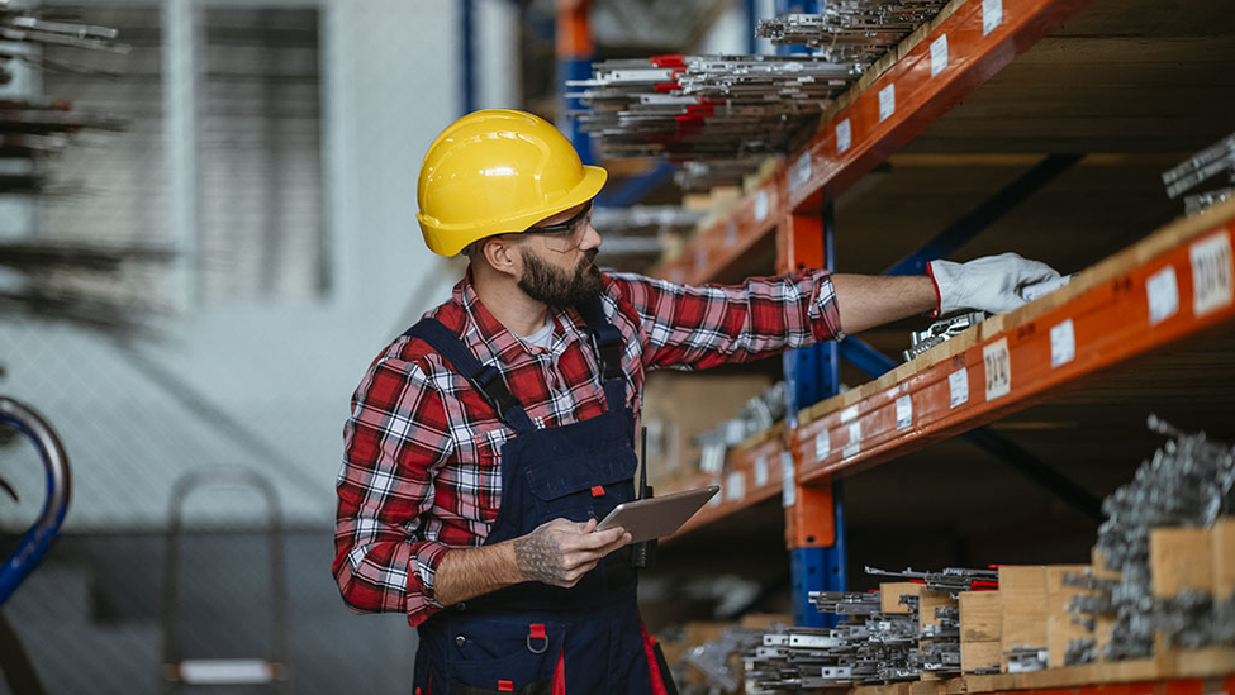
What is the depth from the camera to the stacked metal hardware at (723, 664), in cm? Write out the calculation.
Opposite edges: (704, 679), (785, 626)
Real size across the line of sight ≈ 29.8 cm
Size in the image = √((785 − 704)² + (679 − 626)²) = 97 px
Focal length ≈ 1420 px
Depth = focal length × real size / size in the image = 1420 × 29.8 / 97 = 436.2 cm
